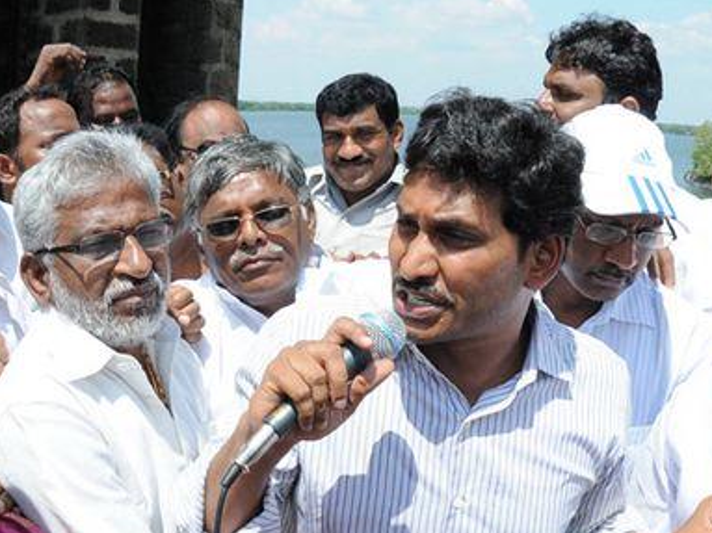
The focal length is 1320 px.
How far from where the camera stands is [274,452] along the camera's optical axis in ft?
6.85

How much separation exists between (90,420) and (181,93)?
25.8 feet

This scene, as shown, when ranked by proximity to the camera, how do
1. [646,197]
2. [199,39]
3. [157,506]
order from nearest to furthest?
1. [157,506]
2. [646,197]
3. [199,39]

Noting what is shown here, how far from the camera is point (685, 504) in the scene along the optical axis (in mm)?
2385

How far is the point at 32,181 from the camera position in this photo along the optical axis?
8.70 ft

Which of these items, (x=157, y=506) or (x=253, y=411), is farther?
(x=157, y=506)

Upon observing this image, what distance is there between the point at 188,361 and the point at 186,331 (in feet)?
1.16

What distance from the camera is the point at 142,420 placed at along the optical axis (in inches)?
97.1

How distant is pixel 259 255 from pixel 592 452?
4.57 ft

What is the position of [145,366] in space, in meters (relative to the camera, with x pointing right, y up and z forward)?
(-0.42, -0.20, 2.67)

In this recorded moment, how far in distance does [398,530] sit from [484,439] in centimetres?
22

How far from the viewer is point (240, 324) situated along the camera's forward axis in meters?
3.52

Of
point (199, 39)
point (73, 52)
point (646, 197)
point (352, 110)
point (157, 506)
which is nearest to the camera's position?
point (157, 506)

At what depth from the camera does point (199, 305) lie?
3.42 meters

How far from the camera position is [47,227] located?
8.50 ft

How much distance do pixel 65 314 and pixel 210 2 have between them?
7.67 meters

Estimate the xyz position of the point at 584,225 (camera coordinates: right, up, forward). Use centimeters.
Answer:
(53, 9, 306)

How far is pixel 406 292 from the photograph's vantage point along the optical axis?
2.29 m

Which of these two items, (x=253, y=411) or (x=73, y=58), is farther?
(x=73, y=58)

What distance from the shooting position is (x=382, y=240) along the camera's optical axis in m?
5.05

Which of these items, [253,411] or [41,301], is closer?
[253,411]

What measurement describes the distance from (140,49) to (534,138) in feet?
26.4

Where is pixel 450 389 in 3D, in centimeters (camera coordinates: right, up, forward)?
(17, -22, 231)
